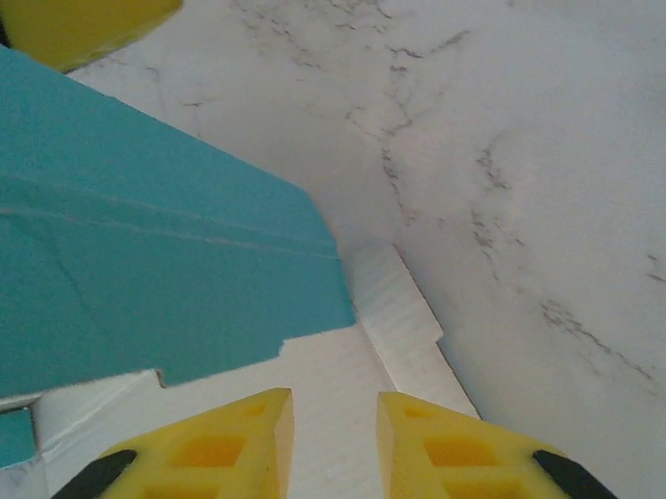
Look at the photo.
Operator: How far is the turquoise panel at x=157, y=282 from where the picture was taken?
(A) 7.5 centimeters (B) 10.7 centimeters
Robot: A
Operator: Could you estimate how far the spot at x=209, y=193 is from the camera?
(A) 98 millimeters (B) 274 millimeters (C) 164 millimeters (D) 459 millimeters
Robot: A
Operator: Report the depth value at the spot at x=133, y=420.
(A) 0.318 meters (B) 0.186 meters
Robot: B
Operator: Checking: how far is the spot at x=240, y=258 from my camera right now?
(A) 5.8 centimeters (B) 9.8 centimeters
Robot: B
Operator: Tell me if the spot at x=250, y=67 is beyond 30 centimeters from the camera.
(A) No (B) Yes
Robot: A
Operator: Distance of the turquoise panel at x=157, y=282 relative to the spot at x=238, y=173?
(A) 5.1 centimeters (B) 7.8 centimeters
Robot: A
